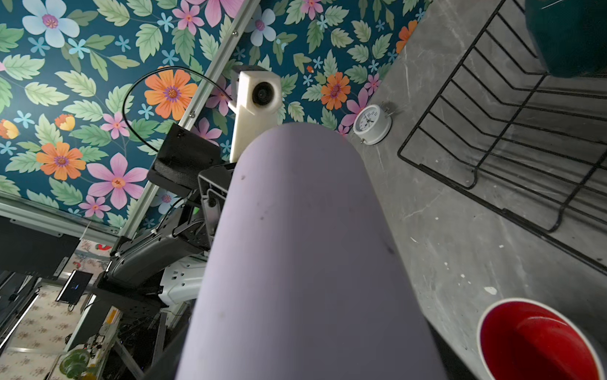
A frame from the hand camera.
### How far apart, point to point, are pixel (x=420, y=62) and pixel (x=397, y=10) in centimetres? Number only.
22.3

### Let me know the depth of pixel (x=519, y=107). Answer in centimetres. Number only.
37.1

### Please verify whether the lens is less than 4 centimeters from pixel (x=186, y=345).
No

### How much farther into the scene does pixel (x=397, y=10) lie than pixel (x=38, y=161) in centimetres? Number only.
10.9

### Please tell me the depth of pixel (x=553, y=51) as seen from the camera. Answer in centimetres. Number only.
29.3

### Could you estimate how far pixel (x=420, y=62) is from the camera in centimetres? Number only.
58.4

